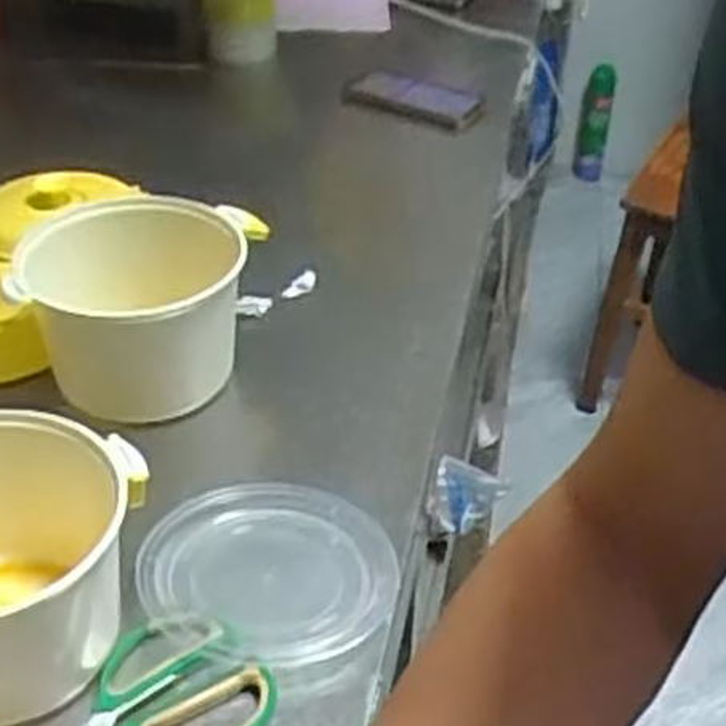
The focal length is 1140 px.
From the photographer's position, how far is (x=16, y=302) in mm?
842

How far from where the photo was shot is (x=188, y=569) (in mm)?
760

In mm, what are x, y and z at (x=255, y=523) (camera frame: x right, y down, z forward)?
(-76, 114, 812)

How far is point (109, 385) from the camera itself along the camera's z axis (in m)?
0.87

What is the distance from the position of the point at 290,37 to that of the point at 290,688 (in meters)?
1.10

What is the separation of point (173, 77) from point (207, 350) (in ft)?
2.36

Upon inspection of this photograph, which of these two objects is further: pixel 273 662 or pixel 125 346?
pixel 125 346

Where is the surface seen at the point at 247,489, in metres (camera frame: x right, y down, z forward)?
(-0.083, 0.092, 0.828)

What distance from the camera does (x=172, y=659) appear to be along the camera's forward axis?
705 millimetres

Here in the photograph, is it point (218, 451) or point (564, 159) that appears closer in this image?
point (218, 451)

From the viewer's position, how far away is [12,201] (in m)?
1.15

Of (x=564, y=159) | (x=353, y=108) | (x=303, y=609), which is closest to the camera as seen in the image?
(x=303, y=609)

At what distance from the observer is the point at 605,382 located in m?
2.17

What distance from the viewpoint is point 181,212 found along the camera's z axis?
946mm

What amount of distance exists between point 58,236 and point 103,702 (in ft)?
1.25

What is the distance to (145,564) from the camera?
75.9 cm

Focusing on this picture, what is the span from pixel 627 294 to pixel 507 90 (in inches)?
26.22

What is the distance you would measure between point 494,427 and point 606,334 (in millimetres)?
405

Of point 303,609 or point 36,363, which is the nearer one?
point 303,609

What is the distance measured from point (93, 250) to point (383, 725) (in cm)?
60.7

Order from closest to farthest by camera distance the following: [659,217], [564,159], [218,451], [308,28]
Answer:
[218,451] < [308,28] < [659,217] < [564,159]

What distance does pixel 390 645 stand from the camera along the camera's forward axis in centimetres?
72.5

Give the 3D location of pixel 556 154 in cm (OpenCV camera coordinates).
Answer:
(45.7, -49.0, 269.2)
